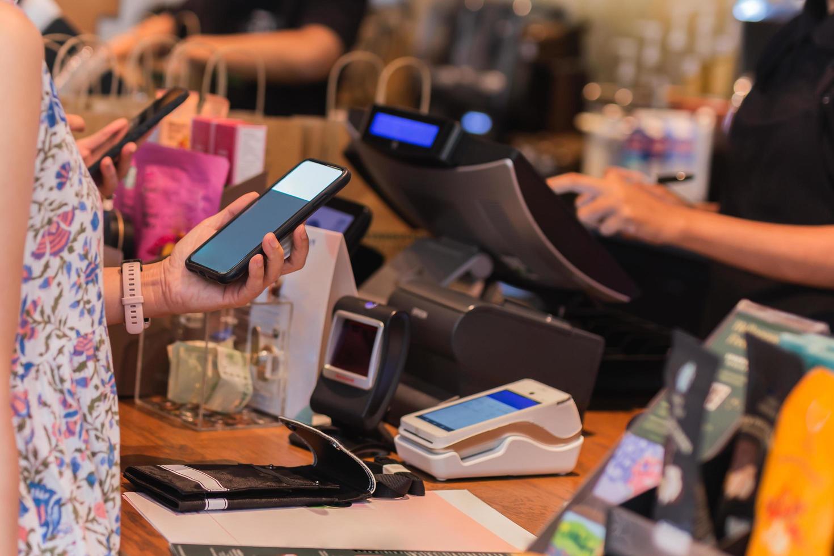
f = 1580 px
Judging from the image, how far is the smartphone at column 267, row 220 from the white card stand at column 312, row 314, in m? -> Roughly 0.19 m in a straight line.
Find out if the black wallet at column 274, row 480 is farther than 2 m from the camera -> no
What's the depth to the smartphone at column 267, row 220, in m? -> It's about 1.23 m away.
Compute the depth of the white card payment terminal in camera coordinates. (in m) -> Depth: 1.29 m.
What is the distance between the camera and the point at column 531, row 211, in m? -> Approximately 1.39 m.
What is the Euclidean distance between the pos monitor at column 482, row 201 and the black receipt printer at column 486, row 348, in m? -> That's roughly 0.14 m.
